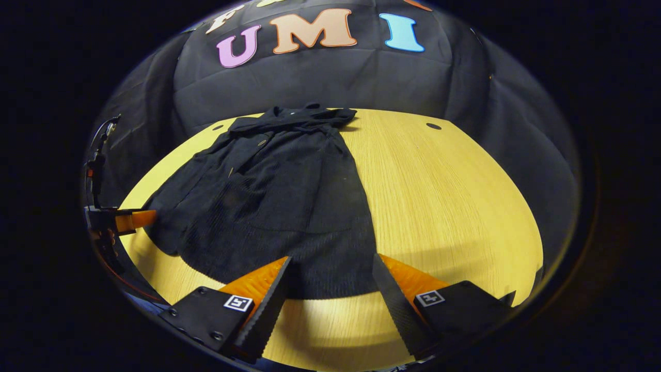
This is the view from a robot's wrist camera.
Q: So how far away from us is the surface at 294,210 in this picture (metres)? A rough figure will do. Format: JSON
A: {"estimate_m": 0.19}
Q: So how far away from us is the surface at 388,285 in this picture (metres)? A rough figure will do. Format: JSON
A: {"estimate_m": 0.10}
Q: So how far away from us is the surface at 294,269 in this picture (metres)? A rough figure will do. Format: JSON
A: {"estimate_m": 0.14}
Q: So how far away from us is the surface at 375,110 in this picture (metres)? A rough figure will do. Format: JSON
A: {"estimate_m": 0.51}
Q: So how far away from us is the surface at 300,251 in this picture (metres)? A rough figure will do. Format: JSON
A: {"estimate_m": 0.15}
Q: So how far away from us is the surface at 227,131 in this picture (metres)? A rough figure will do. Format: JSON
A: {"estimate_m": 0.33}
